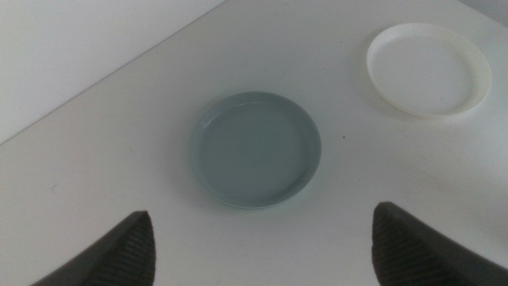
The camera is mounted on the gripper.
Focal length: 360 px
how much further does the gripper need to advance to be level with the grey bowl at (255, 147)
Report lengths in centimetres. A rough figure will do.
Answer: 39
